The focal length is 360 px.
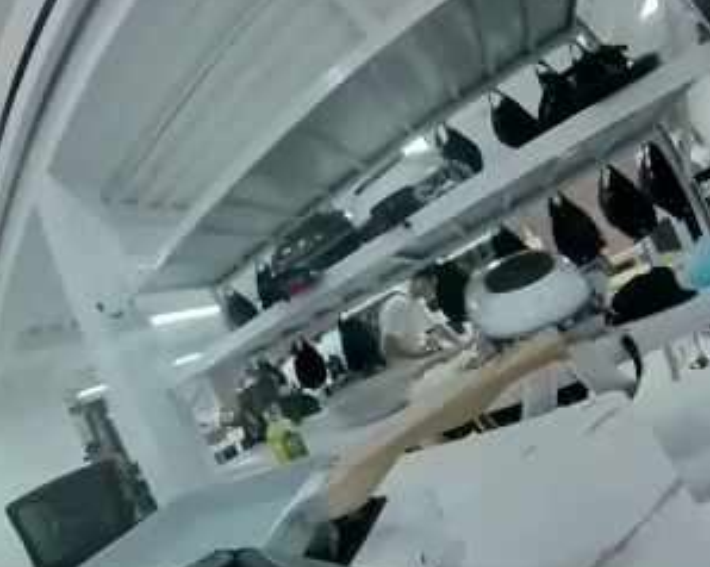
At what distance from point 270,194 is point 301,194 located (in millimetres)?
179

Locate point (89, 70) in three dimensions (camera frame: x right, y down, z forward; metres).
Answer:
(-1.002, -0.954, 1.171)

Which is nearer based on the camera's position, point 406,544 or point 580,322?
point 406,544

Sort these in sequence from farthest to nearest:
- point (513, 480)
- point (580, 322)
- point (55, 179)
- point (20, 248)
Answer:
point (20, 248) → point (55, 179) → point (580, 322) → point (513, 480)

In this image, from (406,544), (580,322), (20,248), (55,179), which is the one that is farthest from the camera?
(20,248)

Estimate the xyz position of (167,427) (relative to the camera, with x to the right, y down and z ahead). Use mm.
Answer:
(-742, 572, 1231)

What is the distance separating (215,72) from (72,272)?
1405 millimetres

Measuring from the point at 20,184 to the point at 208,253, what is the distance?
1.369 metres

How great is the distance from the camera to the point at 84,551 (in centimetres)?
90.6

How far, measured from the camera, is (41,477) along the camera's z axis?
288.6cm

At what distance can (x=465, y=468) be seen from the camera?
0.476m

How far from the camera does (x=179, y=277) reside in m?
1.500

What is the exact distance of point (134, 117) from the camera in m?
1.826

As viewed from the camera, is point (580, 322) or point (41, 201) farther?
point (41, 201)

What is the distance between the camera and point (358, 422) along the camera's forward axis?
3.376ft

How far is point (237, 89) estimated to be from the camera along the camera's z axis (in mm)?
2136

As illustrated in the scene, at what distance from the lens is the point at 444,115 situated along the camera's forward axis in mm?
1430

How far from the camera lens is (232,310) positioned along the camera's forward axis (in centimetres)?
181.2

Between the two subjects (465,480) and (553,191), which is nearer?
(465,480)

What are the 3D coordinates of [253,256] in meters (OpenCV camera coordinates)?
(-0.497, -0.148, 1.777)

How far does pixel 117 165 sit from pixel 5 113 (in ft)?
4.072

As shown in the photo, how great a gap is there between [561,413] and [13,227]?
268.6 cm

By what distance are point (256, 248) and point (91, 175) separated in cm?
100.1
